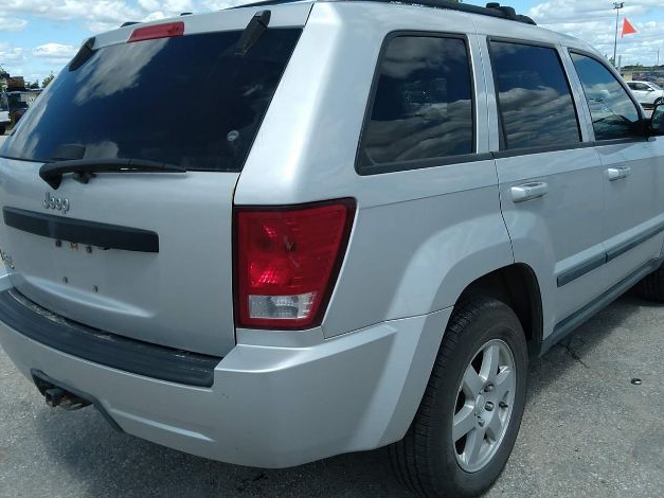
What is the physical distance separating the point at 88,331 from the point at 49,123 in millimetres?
901

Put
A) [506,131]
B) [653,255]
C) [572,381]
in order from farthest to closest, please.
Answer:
1. [653,255]
2. [572,381]
3. [506,131]

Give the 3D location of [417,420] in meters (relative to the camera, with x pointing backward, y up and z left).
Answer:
(-2.36, -0.59, -0.30)

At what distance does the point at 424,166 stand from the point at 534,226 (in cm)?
75

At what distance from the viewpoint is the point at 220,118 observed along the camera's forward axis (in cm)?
217

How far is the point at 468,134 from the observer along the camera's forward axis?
2624mm

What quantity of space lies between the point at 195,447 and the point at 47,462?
1243 millimetres

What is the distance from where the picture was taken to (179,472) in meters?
2.94

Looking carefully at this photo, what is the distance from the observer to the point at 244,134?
6.85ft

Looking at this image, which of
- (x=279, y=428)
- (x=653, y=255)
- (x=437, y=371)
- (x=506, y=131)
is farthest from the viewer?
(x=653, y=255)

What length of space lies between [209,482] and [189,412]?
902 millimetres

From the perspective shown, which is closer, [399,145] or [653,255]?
[399,145]

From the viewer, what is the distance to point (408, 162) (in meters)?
2.28

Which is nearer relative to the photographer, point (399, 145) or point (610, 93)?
point (399, 145)

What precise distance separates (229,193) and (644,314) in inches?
150

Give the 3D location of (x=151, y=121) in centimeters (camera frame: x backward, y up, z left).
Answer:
(-234, 44, 61)

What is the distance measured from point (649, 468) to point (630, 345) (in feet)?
4.84

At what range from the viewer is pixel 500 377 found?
9.02 ft

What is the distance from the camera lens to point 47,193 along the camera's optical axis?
2.47 metres

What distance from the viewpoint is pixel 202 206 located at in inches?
79.1

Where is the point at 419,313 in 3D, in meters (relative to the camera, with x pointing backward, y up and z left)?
(-2.21, -0.21, -0.28)

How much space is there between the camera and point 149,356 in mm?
2211

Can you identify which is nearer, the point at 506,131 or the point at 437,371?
the point at 437,371
